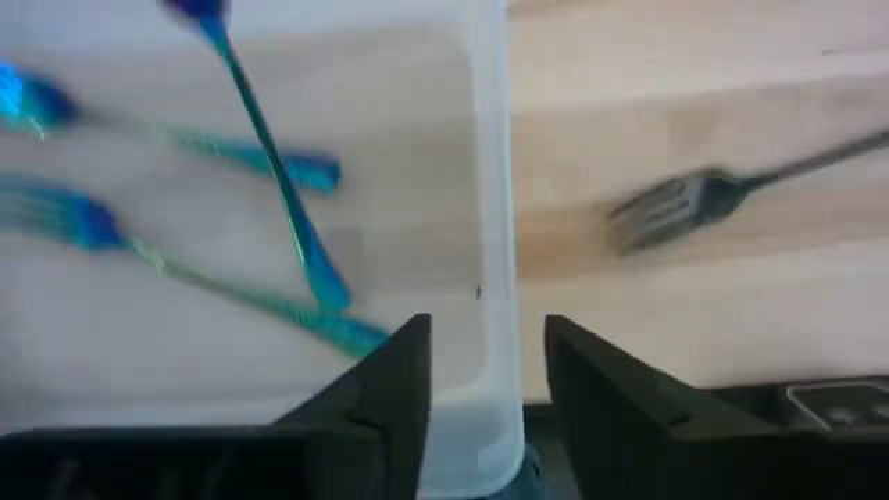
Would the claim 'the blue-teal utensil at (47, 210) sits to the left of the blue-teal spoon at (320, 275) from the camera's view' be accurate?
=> yes
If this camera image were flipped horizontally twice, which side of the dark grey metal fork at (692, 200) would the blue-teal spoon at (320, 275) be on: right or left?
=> left
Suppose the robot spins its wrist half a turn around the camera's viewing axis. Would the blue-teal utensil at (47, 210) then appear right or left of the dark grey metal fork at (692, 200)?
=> right
